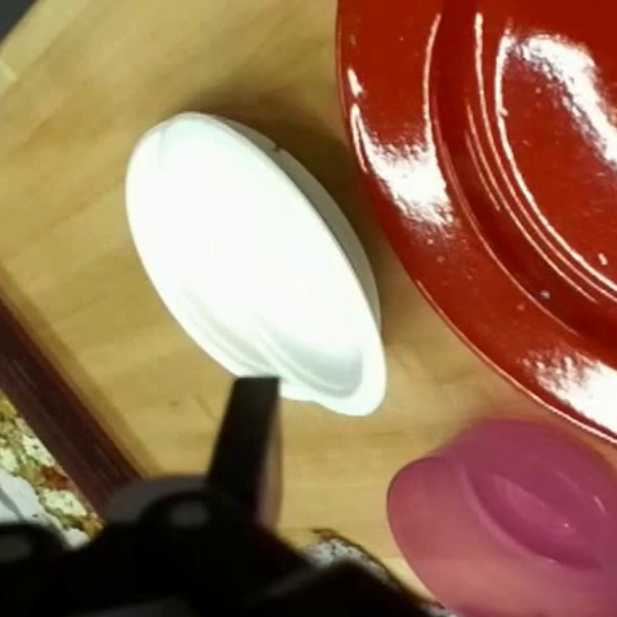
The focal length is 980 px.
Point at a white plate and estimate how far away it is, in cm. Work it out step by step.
Pixel: (255, 265)
Edge pixels: (151, 131), (374, 409)
Apparent span = √((374 − 151)² + (409 − 131)²) = 356 px
Real span ≈ 16.3 cm
Depth = focal length × real span / apparent span = 980 × 16.3 / 356 = 44.9 cm
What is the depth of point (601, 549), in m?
0.424
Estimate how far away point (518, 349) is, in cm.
37.9
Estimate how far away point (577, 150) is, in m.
0.333
